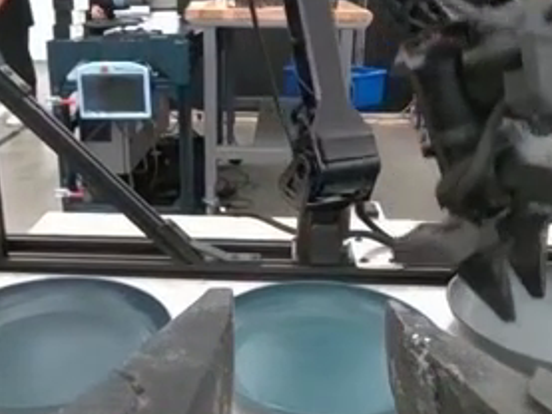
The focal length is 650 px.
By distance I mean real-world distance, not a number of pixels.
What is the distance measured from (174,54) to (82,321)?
2150 mm

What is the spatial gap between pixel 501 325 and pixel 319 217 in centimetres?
19.6

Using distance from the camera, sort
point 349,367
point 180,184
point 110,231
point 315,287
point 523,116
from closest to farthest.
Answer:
point 523,116 → point 349,367 → point 315,287 → point 110,231 → point 180,184

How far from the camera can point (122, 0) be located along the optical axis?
2.625 meters

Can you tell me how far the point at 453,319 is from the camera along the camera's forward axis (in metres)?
0.592

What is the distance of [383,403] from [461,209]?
0.151 m

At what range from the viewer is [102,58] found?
2591mm

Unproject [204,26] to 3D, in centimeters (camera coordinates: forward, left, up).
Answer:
(260.0, 29.5, 73.4)

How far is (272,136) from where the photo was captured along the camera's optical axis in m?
3.079

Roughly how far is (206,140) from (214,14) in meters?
0.516

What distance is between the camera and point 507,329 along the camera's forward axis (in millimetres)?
578

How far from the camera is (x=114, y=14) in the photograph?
269.6 cm

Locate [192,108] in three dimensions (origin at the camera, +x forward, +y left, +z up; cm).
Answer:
(280.0, 36.9, 43.1)

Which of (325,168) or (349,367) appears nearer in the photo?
(349,367)

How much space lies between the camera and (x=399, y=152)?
3.810 metres

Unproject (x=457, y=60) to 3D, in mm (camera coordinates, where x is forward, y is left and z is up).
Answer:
(449, -124, 101)

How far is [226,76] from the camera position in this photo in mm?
2803

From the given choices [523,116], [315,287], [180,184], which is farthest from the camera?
[180,184]

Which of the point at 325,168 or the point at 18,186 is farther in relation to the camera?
the point at 18,186

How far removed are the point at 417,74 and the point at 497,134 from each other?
72 millimetres

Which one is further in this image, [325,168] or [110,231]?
[110,231]

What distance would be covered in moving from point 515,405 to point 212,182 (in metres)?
2.739

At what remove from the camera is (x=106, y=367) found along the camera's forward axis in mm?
500
